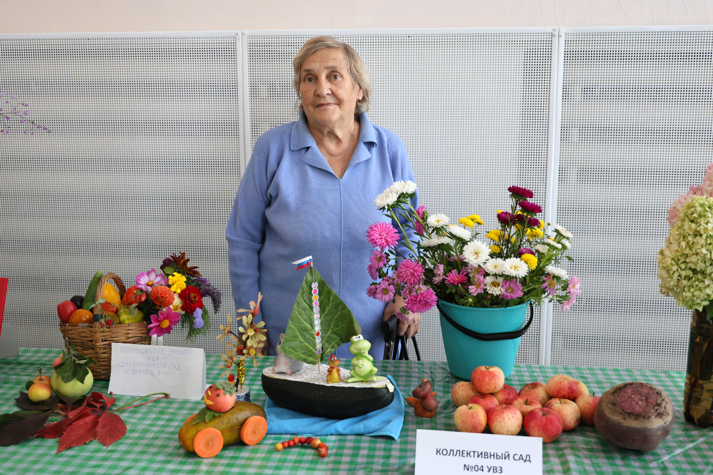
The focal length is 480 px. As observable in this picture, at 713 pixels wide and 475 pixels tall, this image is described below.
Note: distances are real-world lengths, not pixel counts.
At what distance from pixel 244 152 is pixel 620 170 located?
1.70m

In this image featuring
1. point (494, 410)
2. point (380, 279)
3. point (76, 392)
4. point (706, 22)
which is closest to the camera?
point (494, 410)

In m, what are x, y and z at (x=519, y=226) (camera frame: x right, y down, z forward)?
(0.37, -0.02, 1.08)

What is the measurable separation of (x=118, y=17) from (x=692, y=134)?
263 centimetres

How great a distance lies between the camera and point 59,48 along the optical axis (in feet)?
7.29

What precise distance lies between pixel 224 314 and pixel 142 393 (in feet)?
4.06

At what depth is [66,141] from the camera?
7.54 feet

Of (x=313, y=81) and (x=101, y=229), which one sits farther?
(x=101, y=229)

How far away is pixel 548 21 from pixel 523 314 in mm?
1549

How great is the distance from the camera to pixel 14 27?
228cm

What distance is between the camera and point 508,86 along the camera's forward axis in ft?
6.91

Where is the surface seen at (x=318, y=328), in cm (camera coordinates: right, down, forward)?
(-9, 20, 106)

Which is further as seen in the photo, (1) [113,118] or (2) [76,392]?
(1) [113,118]

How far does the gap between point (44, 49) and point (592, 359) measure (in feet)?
9.66

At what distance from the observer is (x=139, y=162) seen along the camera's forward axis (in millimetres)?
2273

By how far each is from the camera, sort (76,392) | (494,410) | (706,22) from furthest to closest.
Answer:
1. (706,22)
2. (76,392)
3. (494,410)

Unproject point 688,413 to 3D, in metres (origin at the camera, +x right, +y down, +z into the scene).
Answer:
(0.70, 0.37, 1.01)

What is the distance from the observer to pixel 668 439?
3.14ft

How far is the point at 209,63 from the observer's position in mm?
2189

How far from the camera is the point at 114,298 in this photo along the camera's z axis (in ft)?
3.99

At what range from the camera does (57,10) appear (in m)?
2.24

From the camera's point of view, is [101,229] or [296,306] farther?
[101,229]

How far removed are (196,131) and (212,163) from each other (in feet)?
0.54
